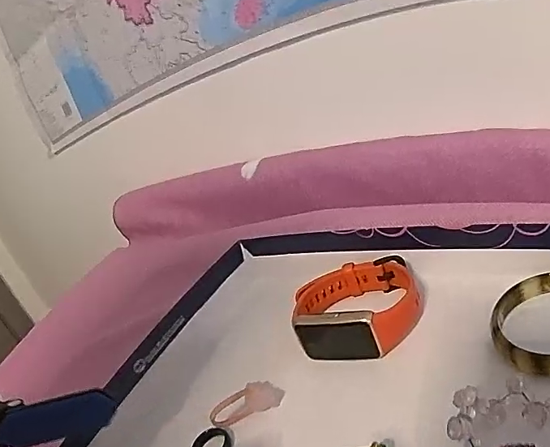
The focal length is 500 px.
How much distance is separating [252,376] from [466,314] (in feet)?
0.38

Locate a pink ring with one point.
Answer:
(247, 400)

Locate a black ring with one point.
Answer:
[212, 444]

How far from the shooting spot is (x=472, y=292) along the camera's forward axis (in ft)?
0.76

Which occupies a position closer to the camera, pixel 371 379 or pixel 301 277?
pixel 371 379

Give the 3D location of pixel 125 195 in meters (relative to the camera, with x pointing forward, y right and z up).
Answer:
(0.636, -0.197, 0.045)

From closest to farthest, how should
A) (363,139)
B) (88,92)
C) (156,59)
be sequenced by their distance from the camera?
(363,139)
(156,59)
(88,92)

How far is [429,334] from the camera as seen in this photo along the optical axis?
8.64 inches

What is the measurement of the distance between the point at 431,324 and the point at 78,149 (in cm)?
62.3

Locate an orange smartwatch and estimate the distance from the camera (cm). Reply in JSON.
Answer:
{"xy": [356, 321], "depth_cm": 21.6}

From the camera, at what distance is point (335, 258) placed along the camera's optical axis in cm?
29.7

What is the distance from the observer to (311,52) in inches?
14.64

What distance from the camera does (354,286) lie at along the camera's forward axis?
27.2 cm

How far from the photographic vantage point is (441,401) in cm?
18.2

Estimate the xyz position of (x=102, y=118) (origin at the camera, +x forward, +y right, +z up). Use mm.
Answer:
(609, -225, 143)

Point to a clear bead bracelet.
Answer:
[538, 420]

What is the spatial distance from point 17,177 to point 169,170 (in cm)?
55.1

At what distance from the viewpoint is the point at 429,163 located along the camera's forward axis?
329 mm

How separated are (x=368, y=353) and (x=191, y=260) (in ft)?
0.75

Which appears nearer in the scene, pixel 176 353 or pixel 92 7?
pixel 176 353

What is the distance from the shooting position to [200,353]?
29.5cm
